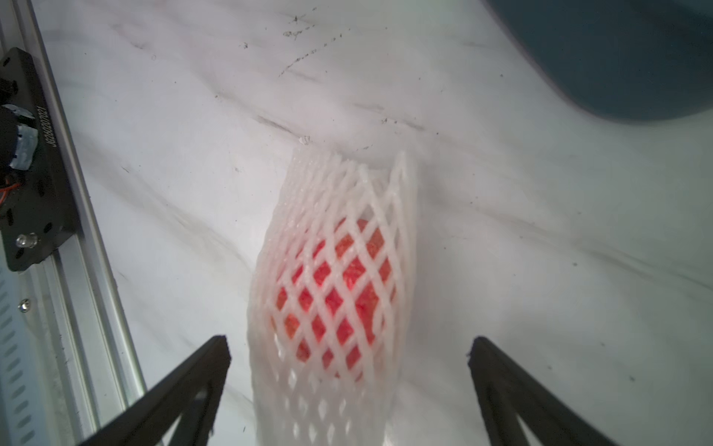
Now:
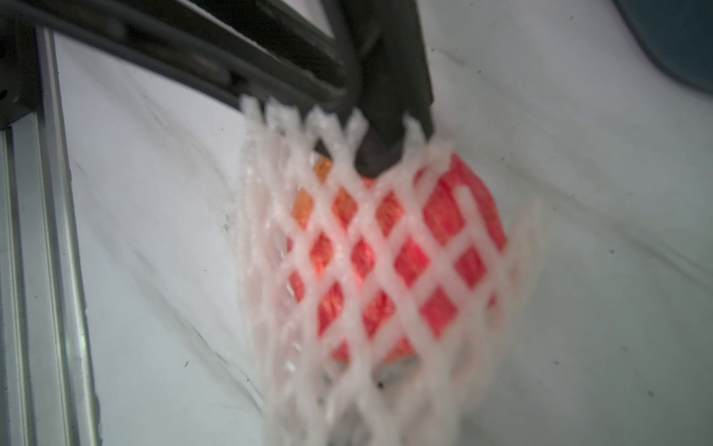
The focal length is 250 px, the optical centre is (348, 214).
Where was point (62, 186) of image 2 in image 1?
[108, 290]
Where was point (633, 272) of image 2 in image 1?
[593, 274]
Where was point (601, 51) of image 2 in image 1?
[531, 98]
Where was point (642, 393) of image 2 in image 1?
[621, 374]
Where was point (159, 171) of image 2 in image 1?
[189, 262]
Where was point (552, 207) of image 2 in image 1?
[517, 233]
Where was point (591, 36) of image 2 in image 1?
[520, 86]
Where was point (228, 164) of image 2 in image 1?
[246, 246]
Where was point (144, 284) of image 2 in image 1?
hidden
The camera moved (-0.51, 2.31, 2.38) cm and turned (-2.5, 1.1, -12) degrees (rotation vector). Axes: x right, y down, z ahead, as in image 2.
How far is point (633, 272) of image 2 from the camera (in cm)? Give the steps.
Match in image 1: (593, 274)
Lens distortion: small
With the camera's turn undone = (593, 274) rotated by (2.5, -1.1, 12) degrees = (565, 309)
Shift in x = 565 - 633 = -68 px
Pixels from centre = 565 - 348 = 217 px
Depth = (focal length * move right - pixels from centre * move ahead) / shift = (250 * (-0.51) - 217 * 2.38) / (-68) = (-127.5 - 516.46) / (-68) = -643.96 / (-68) = 9.5 cm
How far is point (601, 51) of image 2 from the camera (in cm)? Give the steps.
Match in image 1: (531, 98)
Lens distortion: small, but non-square pixels can throw off triangulation
Estimated depth ~ 10.6 cm
